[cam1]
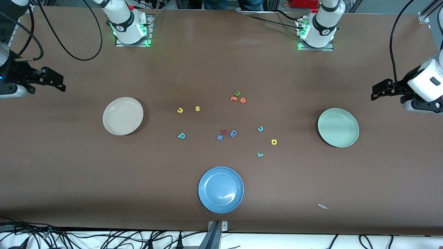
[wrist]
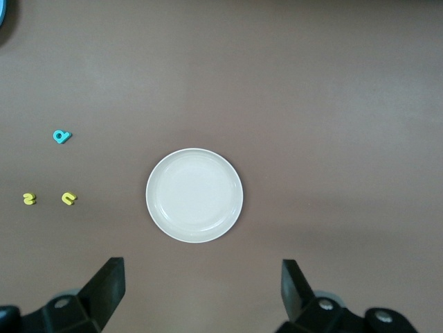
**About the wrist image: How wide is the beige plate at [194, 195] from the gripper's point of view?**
20.0cm

